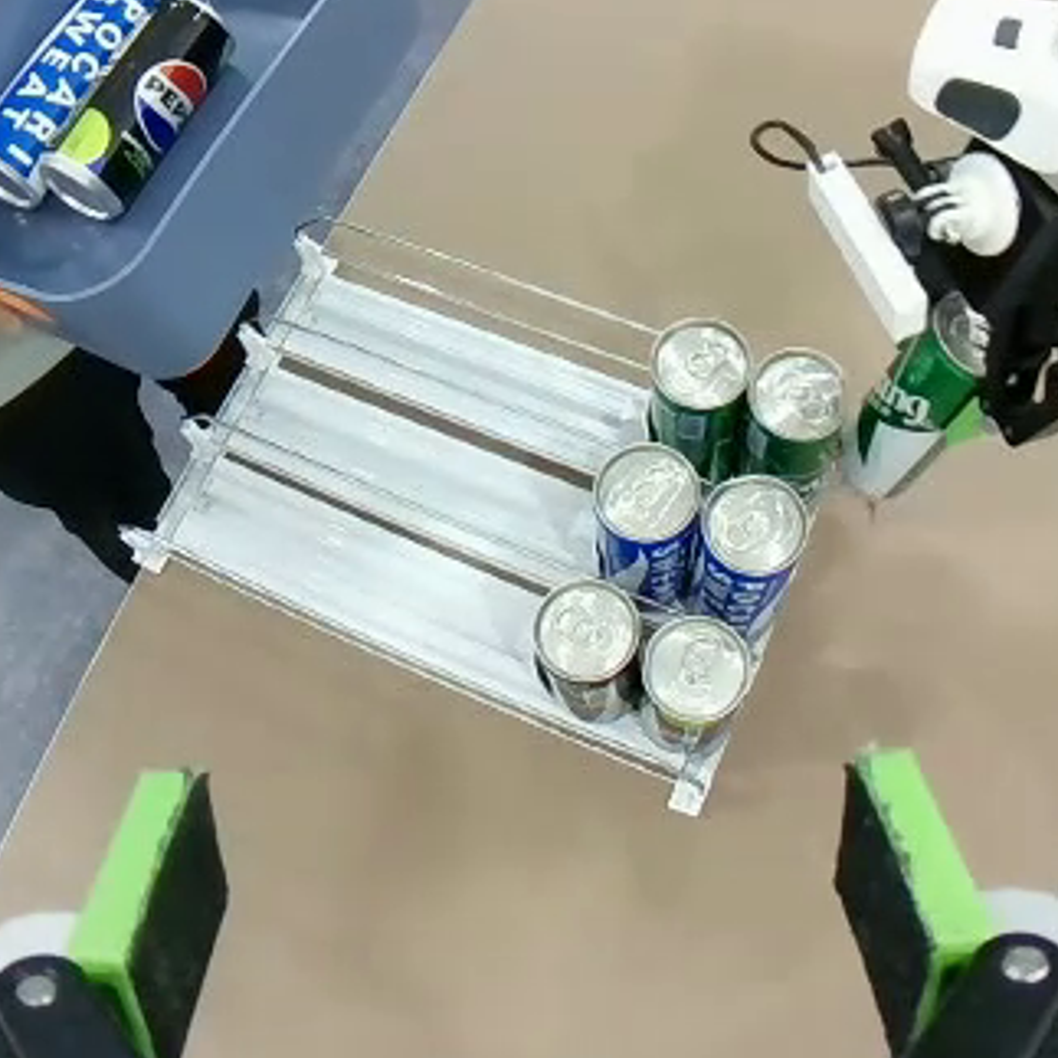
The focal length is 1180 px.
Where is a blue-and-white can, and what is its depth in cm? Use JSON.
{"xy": [758, 522], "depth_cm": 55.6}
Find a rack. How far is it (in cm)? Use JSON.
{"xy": [420, 420], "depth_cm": 74.7}
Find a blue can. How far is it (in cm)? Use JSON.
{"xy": [116, 4], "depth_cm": 56.9}
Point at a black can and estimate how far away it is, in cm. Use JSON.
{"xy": [168, 70], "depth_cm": 55.7}
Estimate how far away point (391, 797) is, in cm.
65.3
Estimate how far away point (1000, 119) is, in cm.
40.0
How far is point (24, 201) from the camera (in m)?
0.556
